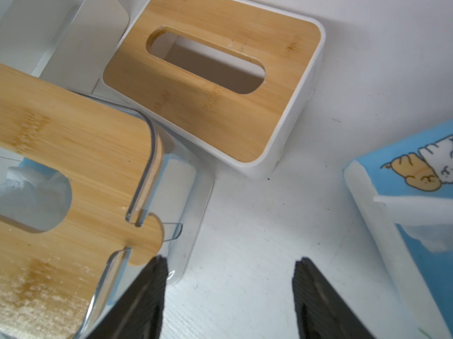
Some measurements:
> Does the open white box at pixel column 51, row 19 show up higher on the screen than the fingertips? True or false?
true
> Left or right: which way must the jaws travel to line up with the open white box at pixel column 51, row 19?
left
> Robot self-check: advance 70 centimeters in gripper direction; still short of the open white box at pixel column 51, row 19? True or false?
false
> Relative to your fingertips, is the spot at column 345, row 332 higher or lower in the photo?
lower
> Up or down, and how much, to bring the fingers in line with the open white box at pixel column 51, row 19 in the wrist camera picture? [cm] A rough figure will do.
up: 8
